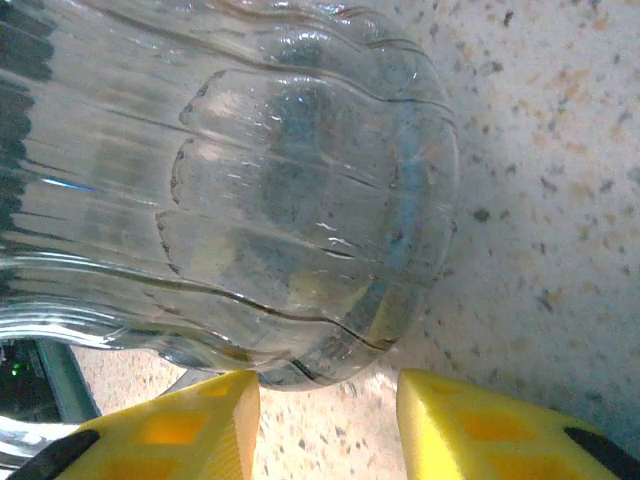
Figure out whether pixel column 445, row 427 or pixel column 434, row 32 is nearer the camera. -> pixel column 445, row 427
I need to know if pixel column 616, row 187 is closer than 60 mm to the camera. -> No
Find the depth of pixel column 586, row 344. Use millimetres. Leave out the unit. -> 77
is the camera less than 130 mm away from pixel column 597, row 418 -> Yes
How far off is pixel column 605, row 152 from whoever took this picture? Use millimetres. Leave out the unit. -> 78
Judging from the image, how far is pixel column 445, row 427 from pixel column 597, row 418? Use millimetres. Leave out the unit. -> 35
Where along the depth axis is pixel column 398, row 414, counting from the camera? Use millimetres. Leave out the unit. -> 93
